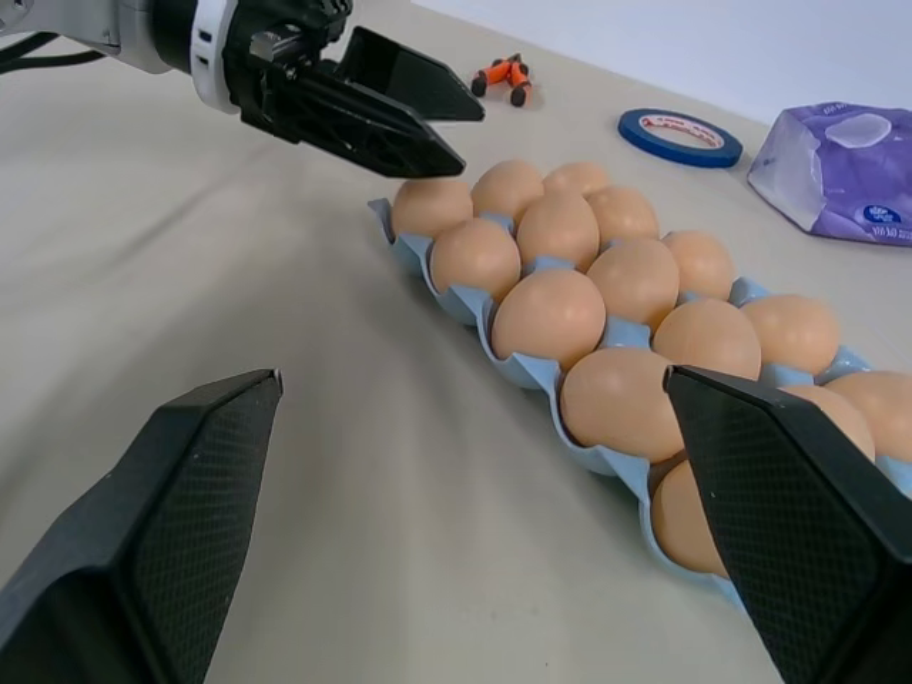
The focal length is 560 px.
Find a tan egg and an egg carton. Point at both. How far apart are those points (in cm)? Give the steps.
Tan egg: at (549, 317), depth ≈ 21.9 cm
Egg carton: at (470, 305), depth ≈ 23.4 cm
Offset across the image ≈ 3.0 cm
Depth offset = 23.4 − 21.9 = 1.5 cm
Straight-line distance = √(offset across the image² + depth offset²) = √(3.0² + 1.5²) = 3.4 cm
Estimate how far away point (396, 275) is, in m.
0.298
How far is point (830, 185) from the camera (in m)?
0.407
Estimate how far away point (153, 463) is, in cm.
6.5
